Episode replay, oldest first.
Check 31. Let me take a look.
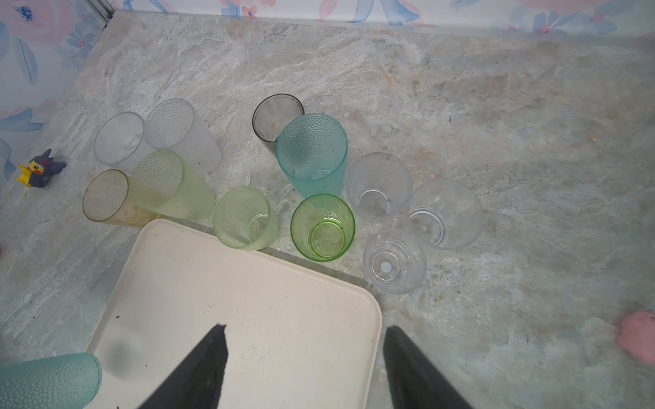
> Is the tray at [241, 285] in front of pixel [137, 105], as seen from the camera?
Yes
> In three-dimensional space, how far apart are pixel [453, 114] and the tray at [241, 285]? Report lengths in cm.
40.0 centimetres
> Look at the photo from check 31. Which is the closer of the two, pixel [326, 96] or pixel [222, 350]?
Pixel [222, 350]
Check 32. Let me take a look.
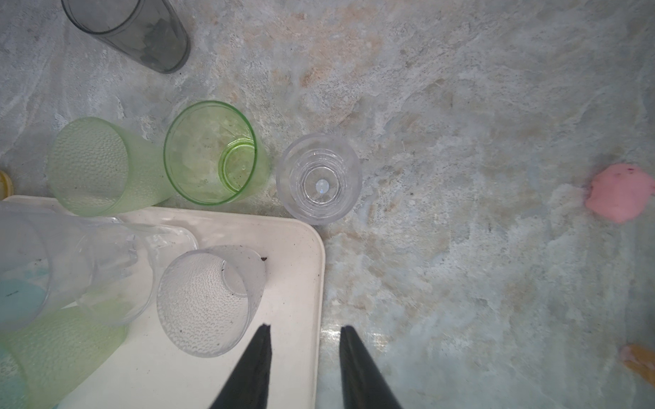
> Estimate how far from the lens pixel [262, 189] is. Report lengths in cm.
25.1 centimetres
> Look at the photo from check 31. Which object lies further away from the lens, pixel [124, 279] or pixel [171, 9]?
Pixel [171, 9]
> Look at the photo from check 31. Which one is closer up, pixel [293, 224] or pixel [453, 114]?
Pixel [293, 224]
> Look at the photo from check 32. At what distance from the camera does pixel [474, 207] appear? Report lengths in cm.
24.8 centimetres
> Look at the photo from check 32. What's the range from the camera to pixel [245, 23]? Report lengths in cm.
25.0 centimetres
